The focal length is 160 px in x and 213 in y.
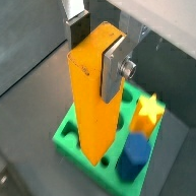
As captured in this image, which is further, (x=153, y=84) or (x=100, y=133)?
(x=153, y=84)

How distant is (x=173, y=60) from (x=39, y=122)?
407 mm

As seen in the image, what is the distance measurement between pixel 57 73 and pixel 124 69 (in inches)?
18.24

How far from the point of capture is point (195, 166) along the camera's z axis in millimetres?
394

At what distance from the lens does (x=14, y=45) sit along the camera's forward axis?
51.9 cm

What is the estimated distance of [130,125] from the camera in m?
0.412

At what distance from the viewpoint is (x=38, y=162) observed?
0.411m

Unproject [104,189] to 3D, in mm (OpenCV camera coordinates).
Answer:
(15, 174, 396)

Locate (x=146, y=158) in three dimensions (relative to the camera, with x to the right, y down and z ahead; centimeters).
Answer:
(8.6, 8.1, 28.4)

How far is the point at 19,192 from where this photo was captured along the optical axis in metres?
0.368

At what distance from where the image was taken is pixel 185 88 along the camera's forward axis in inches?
18.36

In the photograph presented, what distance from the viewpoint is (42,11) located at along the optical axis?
22.69 inches

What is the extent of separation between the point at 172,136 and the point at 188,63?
0.160 metres

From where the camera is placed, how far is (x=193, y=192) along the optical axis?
1.165 ft

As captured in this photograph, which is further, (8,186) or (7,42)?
(7,42)

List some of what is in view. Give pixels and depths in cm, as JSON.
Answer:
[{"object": "board", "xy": [113, 161], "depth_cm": 38.1}, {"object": "blue block", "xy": [134, 152], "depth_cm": 28.6}]

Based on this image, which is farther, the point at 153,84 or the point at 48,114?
the point at 153,84

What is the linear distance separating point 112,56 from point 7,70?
497mm
